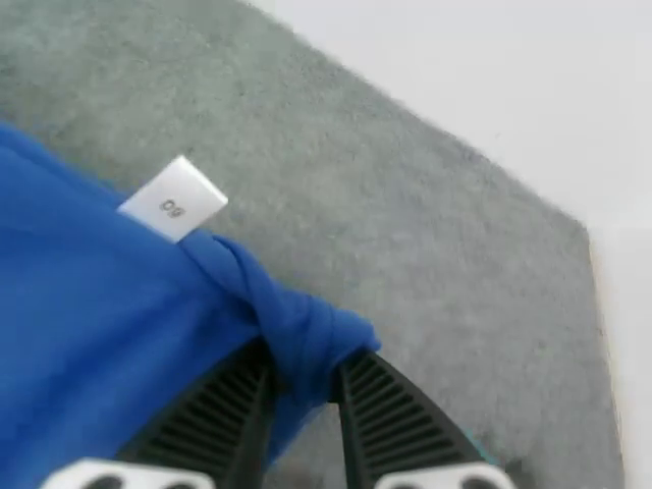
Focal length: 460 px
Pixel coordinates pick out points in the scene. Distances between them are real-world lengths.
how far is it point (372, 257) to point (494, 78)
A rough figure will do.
Looks like 217 mm.

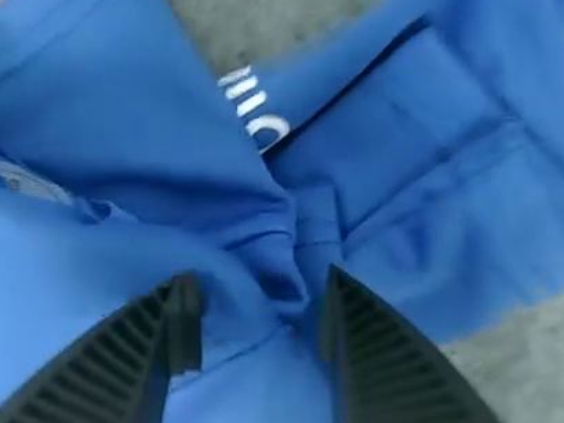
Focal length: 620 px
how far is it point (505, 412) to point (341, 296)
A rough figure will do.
Looks like 96 mm.

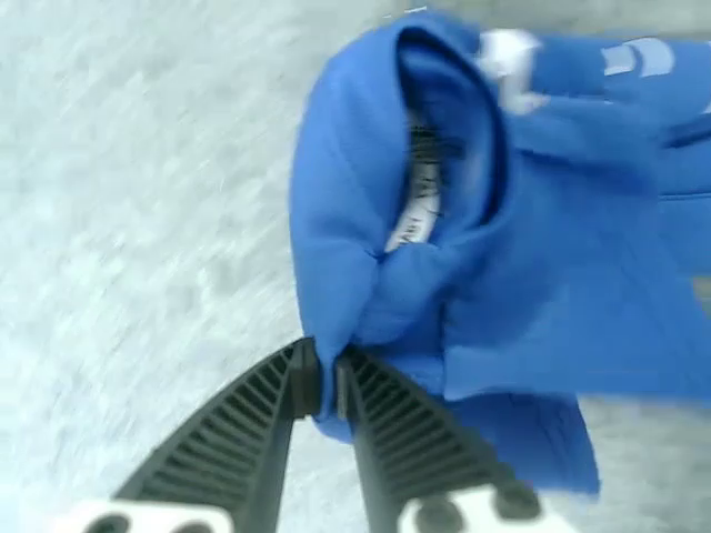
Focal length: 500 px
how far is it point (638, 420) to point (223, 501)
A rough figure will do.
Looks like 203 mm.

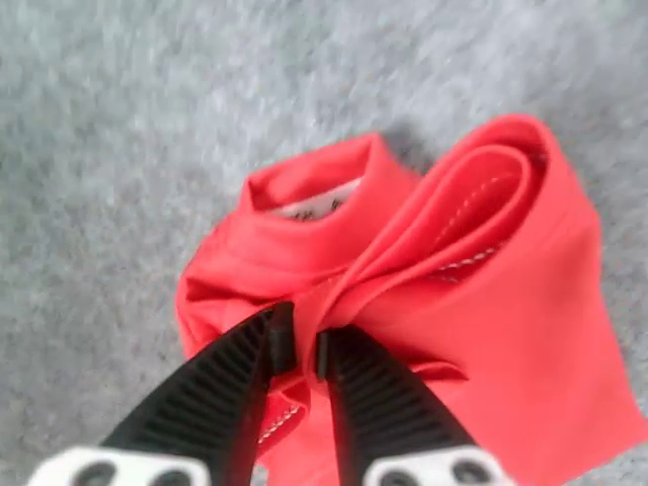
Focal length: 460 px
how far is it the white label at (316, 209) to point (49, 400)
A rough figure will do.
Looks like 150 mm.

